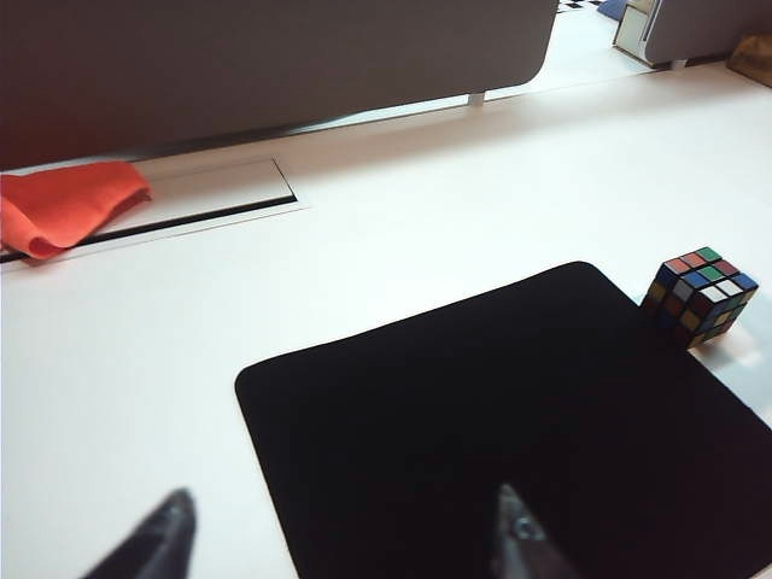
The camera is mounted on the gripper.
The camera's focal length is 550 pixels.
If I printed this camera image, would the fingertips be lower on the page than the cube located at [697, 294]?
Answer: Yes.
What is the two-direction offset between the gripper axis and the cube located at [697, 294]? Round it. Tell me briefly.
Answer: Move the gripper 25 centimeters right and 14 centimeters down.
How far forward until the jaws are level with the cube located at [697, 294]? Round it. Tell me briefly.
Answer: Estimated 33 centimeters.
